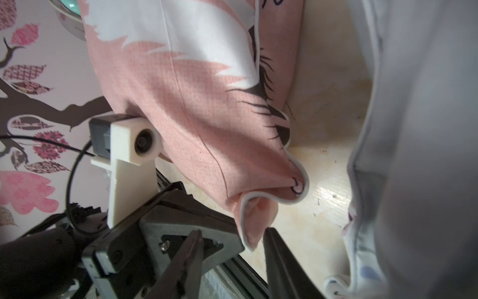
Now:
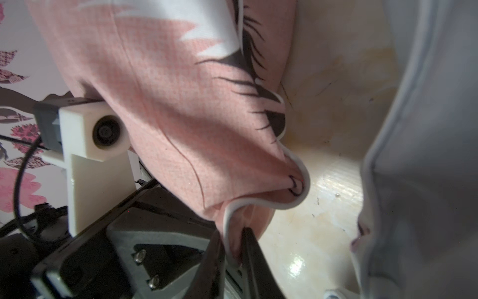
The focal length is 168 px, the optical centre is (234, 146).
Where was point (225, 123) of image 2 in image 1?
[248, 134]
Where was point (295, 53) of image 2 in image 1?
[298, 79]
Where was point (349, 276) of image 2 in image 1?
[344, 265]
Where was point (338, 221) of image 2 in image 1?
[335, 218]
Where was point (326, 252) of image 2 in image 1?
[325, 247]
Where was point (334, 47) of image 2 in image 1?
[329, 76]
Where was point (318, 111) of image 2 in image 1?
[317, 125]
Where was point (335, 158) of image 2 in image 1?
[332, 164]
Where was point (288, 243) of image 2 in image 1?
[292, 241]
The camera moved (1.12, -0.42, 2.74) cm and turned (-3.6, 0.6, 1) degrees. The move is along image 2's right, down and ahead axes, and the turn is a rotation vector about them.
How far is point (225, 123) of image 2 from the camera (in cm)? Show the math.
Same point in image 1: (248, 134)
Lens distortion: small
Without the rotation = (248, 134) rotated by (3.6, -0.6, -1) degrees = (246, 123)
Parallax in x = 246 - 225 = 21 px
Pixels from centre = 246 - 234 = 12 px
Depth = (focal length * move right - pixels from centre * move ahead) / parallax = (168 * 1.12 - 12 * 2.74) / 21 = (188.16 - 32.88) / 21 = 155.28 / 21 = 7.4 cm
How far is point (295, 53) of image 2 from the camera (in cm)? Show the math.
Same point in image 1: (298, 79)
Lens distortion: small, but non-square pixels can throw off triangulation
Depth by eye ≈ 13.3 cm
